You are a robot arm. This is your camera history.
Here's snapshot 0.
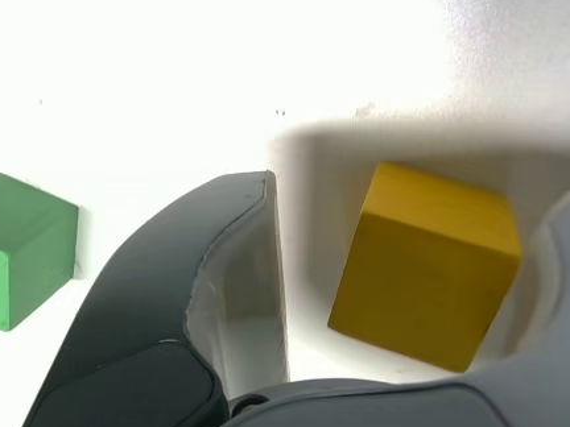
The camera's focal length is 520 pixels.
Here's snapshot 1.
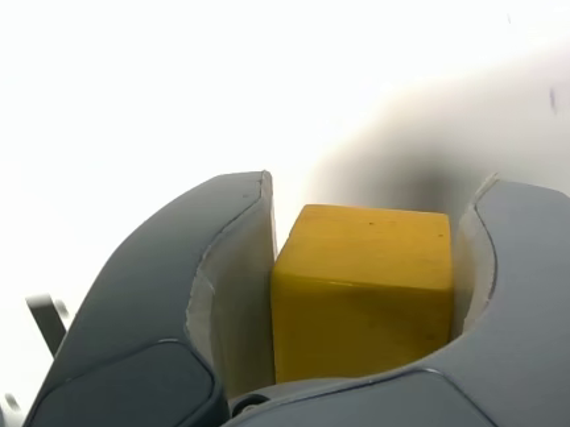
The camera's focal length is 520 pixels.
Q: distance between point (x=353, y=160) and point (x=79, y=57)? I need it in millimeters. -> 158 mm
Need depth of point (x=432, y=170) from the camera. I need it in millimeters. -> 270 mm
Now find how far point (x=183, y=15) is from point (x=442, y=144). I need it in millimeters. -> 148 mm
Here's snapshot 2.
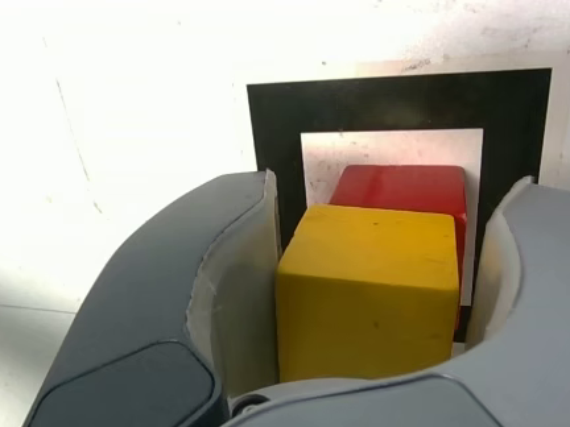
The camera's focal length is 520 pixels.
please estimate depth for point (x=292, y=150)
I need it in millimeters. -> 189 mm
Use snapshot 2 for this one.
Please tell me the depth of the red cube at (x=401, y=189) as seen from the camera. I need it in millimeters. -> 164 mm
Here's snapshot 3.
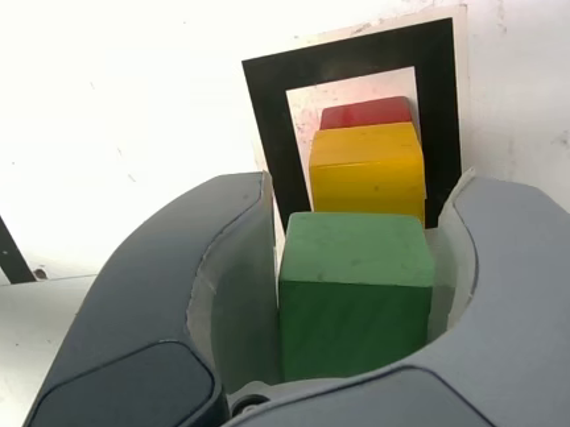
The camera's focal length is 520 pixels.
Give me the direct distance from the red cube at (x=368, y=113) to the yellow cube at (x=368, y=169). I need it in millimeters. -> 65 mm
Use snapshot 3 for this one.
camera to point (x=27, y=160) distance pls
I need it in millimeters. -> 286 mm
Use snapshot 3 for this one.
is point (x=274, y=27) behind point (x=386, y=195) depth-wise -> yes
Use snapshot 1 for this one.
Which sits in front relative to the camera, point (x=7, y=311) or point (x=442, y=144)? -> point (x=442, y=144)
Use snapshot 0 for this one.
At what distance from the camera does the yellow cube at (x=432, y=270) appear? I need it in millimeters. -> 132 mm
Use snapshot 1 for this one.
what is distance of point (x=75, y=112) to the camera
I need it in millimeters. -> 288 mm
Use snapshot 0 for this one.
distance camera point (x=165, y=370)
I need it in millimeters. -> 69 mm
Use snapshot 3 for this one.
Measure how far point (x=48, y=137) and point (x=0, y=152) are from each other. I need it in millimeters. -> 33 mm
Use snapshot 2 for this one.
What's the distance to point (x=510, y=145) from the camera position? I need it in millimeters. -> 169 mm
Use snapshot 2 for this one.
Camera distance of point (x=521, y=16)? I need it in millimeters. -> 152 mm
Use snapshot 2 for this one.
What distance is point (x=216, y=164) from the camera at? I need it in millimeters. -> 199 mm
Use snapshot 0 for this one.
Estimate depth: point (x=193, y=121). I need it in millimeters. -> 175 mm
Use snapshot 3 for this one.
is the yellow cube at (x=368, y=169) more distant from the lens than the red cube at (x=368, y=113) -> no
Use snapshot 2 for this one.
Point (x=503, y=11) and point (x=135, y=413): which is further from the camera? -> point (x=503, y=11)
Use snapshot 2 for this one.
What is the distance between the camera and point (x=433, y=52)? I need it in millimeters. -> 162 mm
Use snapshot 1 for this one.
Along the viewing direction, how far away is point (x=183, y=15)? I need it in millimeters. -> 262 mm
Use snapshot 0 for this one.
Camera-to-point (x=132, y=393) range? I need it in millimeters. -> 67 mm
